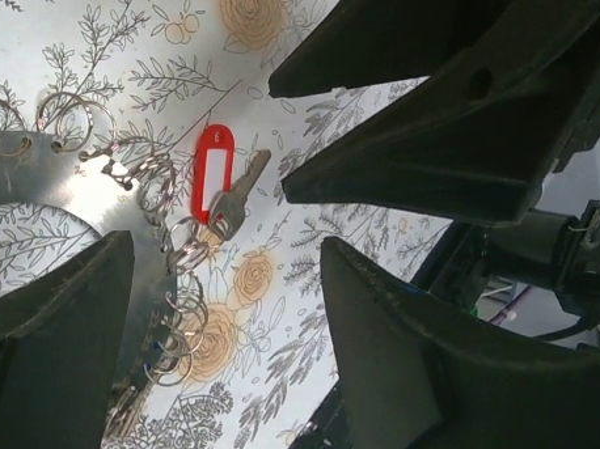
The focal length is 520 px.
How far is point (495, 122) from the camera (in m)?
0.158
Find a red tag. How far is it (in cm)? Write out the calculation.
Location: (215, 151)
Edges: (209, 218), (217, 124)
Span in the image = √((217 − 209)² + (218 − 124)²) = 94 px
Physical span ≈ 4.5 cm
Distance from the camera = focal length × physical span ÷ span in the image = 520 × 4.5 ÷ 94 = 24.9 cm
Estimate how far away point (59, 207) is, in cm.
20.3
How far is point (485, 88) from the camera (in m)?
0.140
